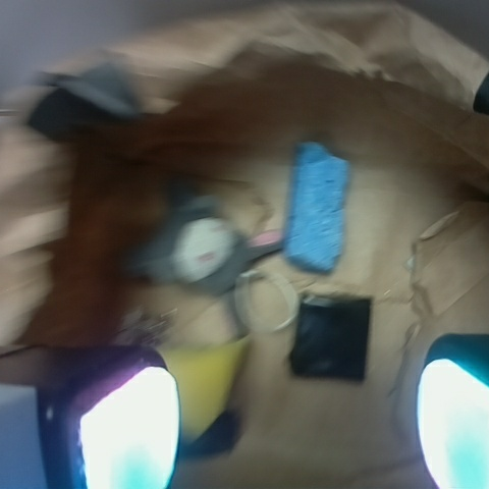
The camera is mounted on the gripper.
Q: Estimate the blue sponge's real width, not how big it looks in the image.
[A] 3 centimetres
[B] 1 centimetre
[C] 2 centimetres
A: A
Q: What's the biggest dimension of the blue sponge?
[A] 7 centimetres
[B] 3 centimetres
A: A
